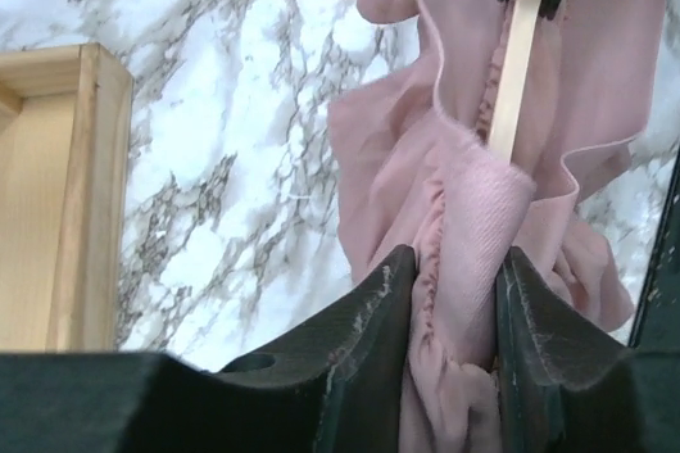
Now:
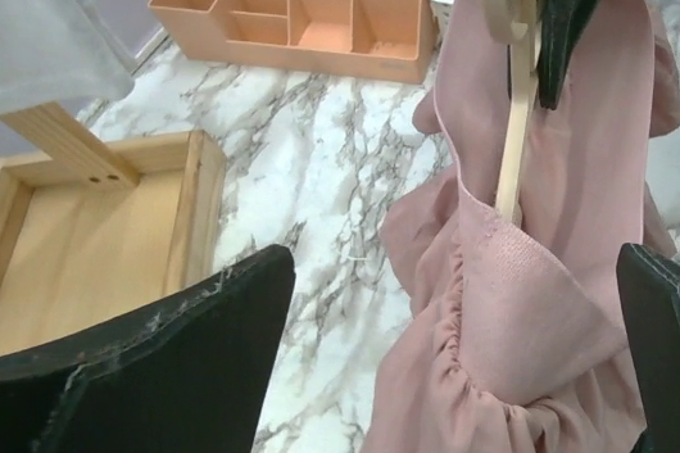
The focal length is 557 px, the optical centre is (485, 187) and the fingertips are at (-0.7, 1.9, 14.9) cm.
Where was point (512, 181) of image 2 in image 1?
[513, 106]
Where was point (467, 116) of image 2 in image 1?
[457, 22]
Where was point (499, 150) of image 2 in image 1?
[490, 65]
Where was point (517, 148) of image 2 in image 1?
[522, 63]
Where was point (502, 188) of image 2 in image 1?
[499, 114]
